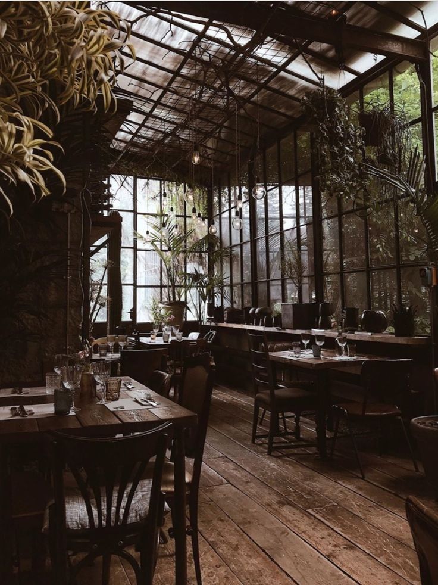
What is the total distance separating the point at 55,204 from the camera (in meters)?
3.27

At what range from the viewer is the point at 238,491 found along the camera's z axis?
129 inches

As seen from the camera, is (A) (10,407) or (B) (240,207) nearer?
(A) (10,407)

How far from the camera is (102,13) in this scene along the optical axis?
945 mm

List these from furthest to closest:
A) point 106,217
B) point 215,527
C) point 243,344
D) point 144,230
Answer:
point 144,230 → point 243,344 → point 106,217 → point 215,527

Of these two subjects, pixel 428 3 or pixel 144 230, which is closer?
pixel 428 3

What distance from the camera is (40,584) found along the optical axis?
81.9 inches

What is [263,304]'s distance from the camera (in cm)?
801

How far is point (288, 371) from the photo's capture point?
21.6 ft

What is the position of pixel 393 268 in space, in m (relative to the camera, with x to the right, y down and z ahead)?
(1.86, -0.26, 4.97)

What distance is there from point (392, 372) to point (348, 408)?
455 millimetres

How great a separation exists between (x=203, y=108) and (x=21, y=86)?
7.27 meters

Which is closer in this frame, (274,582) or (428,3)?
(274,582)

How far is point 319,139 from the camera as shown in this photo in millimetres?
4656

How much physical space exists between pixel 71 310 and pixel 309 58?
4425 millimetres

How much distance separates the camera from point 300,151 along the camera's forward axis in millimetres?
6961

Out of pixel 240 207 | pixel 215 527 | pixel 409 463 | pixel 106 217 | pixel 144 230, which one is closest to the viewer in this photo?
pixel 215 527

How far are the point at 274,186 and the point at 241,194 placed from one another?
1.14 m

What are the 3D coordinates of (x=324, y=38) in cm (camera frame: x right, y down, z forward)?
(101, -244, 448)

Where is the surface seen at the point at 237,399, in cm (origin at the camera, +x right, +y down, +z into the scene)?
(26, 155, 676)

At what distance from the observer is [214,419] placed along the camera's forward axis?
5.46 metres

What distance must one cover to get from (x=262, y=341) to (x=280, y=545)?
216 centimetres

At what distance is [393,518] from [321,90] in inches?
147
